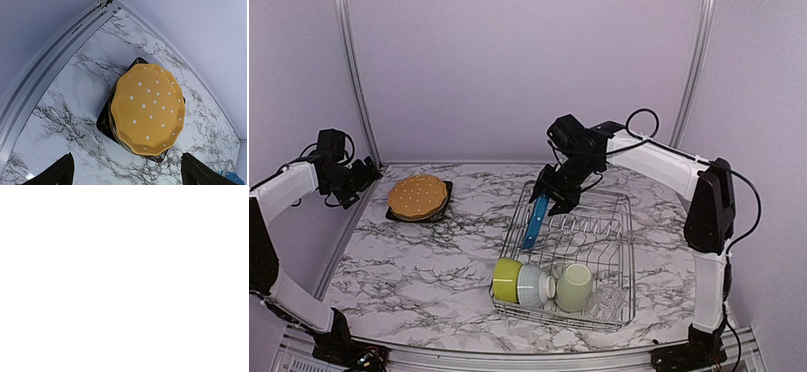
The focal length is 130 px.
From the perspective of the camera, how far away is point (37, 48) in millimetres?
236

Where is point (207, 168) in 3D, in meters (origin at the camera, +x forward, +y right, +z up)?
(0.062, 0.052, -0.047)

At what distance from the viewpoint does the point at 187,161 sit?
0.08 m

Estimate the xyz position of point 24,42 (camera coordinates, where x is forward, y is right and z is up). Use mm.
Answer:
(172, -184, 96)

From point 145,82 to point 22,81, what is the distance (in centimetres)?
26.8

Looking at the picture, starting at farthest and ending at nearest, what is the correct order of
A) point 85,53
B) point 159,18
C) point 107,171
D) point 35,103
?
point 159,18 > point 85,53 > point 107,171 > point 35,103

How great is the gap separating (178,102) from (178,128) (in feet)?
0.21

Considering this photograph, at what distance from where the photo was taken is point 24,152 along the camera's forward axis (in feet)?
0.58

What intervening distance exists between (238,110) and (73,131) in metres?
0.72

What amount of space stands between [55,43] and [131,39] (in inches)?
7.72

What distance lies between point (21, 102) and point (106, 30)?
258 mm

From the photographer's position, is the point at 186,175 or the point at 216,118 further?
the point at 216,118

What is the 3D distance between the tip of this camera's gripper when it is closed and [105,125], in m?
0.15

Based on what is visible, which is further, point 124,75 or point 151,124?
point 151,124

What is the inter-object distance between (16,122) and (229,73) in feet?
2.09

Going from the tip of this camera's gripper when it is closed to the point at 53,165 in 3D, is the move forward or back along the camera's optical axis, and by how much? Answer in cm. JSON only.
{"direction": "back", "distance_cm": 2.2}

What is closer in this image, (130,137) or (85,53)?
(130,137)

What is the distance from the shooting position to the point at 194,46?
37.4 cm

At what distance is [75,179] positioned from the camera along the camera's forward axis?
21.1 centimetres

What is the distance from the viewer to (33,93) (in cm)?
21.1

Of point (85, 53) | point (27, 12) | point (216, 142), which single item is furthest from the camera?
point (216, 142)

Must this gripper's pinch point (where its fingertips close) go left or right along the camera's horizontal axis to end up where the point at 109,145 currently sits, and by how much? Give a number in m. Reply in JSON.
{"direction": "left", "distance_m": 0.035}

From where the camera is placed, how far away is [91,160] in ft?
0.77

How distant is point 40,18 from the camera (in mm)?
171

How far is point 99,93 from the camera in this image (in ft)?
0.87

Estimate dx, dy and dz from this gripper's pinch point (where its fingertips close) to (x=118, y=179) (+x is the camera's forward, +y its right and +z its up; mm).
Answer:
(156, -17, -136)

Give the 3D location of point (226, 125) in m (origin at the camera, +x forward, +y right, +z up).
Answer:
(0.536, 0.535, -0.158)
